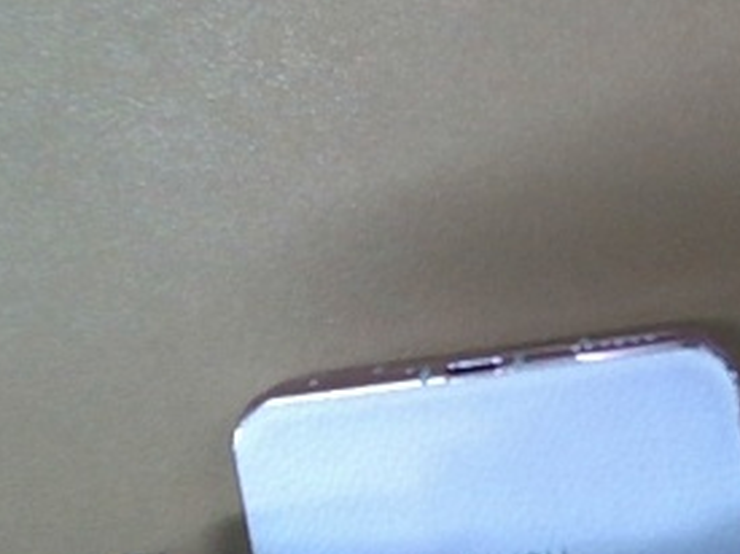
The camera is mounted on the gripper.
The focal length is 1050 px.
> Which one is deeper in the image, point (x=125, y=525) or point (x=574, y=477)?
point (x=125, y=525)
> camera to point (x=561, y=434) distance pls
0.149 m
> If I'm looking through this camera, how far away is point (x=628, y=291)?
0.159 m
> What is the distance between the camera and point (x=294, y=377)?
0.171 m
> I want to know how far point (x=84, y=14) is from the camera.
0.169 m
